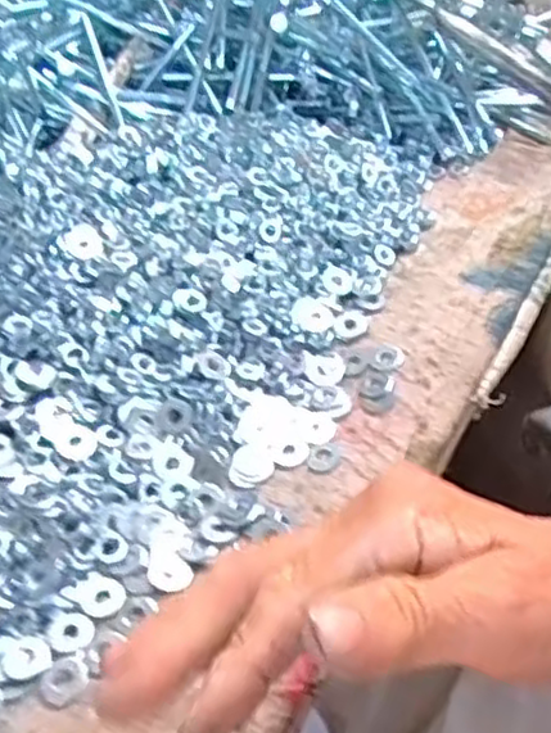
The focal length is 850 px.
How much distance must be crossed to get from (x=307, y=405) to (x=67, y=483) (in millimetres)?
128

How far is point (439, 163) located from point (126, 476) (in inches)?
12.81

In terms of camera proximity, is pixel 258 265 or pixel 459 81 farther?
pixel 459 81

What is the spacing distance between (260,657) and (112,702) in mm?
45

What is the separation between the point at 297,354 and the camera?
0.485 metres

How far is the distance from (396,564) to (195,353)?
251 mm

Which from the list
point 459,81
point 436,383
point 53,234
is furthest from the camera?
point 459,81

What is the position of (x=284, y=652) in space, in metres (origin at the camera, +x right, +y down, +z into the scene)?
(0.003, 0.079, 0.243)

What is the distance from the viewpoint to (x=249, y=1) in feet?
2.033

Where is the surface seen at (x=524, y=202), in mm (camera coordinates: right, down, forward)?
(167, -110, 549)

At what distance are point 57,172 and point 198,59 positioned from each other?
0.170 metres

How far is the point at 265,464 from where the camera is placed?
1.450 feet

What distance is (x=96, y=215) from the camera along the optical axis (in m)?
0.514

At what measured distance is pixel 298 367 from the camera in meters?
0.480

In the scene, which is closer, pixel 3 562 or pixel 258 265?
pixel 3 562

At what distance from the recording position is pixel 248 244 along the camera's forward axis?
1.697ft

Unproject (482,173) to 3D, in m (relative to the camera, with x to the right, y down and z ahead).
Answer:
(0.148, -0.138, 0.587)

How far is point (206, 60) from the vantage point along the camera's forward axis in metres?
0.627

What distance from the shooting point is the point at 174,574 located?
15.93 inches

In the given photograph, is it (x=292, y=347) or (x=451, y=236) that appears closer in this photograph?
(x=292, y=347)

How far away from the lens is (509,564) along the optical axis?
240 mm

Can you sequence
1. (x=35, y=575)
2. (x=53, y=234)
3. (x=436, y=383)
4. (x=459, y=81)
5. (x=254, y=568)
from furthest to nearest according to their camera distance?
(x=459, y=81) → (x=53, y=234) → (x=436, y=383) → (x=35, y=575) → (x=254, y=568)

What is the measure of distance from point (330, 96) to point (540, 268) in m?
0.226
